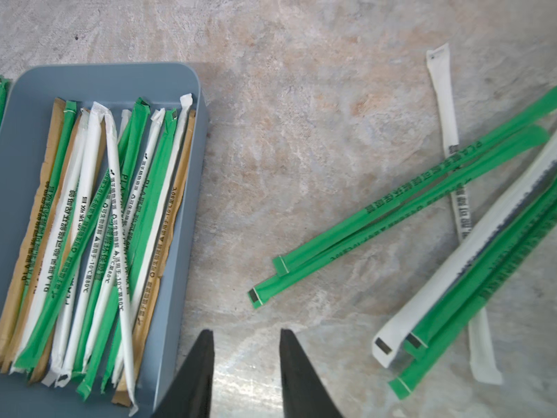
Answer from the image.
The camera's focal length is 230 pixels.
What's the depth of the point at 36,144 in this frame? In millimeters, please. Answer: 206 mm.
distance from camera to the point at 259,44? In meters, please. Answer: Looks like 0.229 m.
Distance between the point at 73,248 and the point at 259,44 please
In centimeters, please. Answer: I get 24.5 cm.
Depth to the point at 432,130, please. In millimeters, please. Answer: Estimated at 208 mm.
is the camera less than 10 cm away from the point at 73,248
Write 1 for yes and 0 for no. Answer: 0
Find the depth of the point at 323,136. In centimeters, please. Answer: It's roughly 21.1 cm from the lens.
